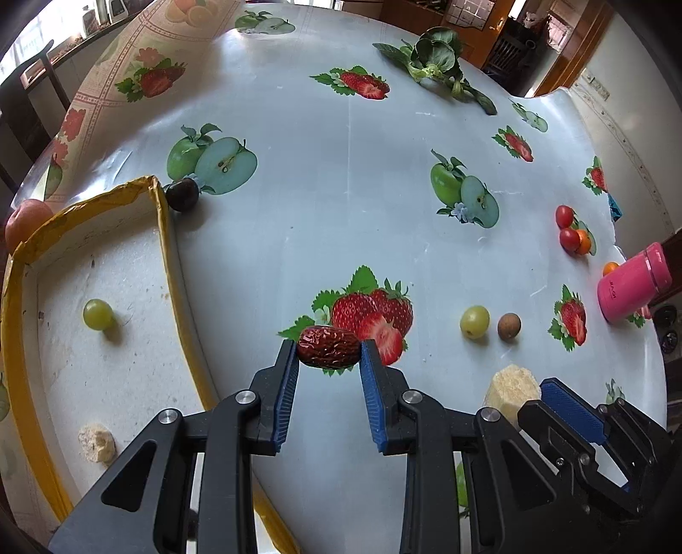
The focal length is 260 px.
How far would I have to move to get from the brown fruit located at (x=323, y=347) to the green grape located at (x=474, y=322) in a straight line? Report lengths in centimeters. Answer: 13.3 cm
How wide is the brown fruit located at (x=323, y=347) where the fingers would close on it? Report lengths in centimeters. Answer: 1.8 cm
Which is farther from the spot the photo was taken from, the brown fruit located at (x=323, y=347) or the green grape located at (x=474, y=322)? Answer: the green grape
